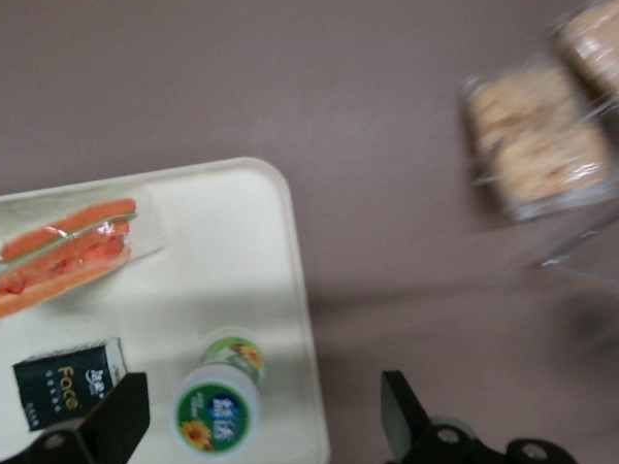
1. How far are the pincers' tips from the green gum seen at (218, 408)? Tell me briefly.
4.1 inches.
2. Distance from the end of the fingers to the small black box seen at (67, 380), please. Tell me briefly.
8.7 inches.
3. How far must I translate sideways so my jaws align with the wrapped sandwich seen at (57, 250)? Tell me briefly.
Approximately 5.6 inches to the left.
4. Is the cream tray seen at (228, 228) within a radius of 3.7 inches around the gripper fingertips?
no
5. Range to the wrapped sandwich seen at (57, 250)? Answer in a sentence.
The depth is 9.9 inches.
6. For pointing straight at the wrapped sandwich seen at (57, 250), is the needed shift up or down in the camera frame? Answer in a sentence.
The gripper should go up.
